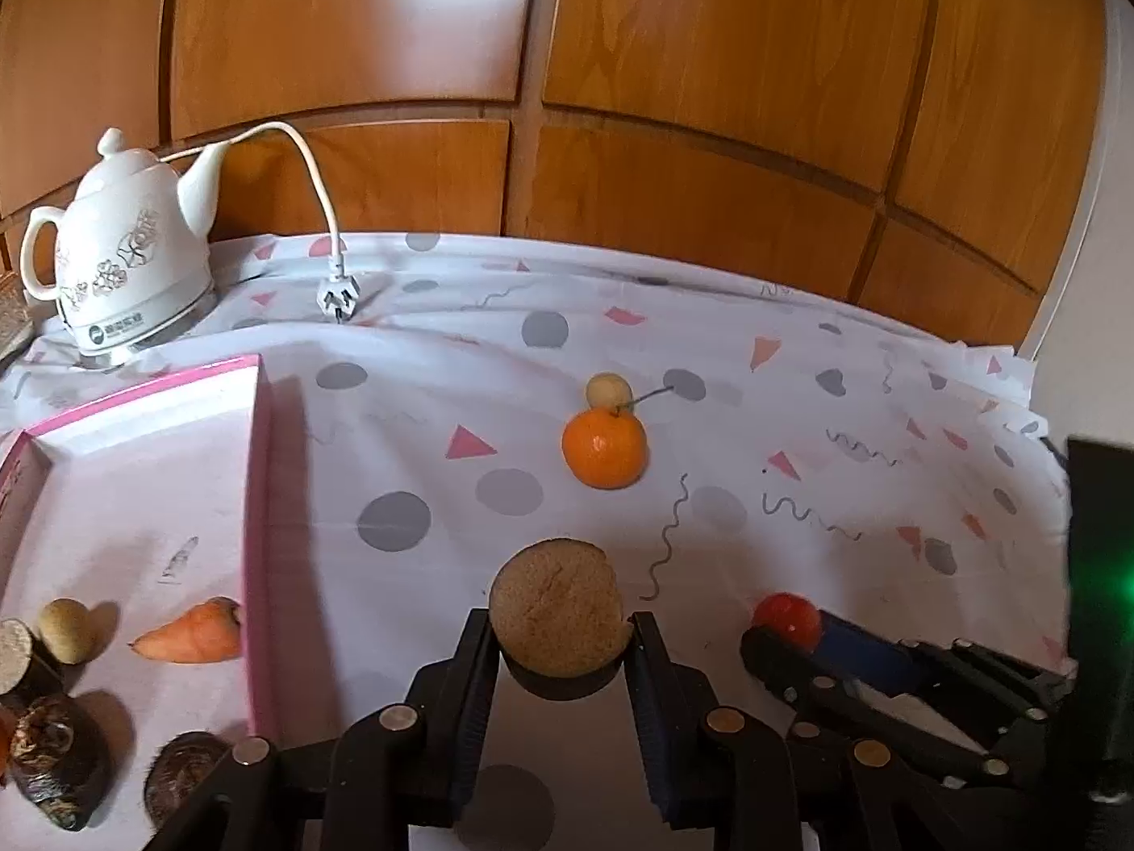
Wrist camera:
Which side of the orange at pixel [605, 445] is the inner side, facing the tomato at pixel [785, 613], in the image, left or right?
right
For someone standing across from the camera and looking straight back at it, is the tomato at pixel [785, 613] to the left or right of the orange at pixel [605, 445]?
left
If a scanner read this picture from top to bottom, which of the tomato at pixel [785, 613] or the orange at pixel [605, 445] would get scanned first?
the orange
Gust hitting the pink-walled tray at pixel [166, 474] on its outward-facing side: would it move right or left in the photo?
right
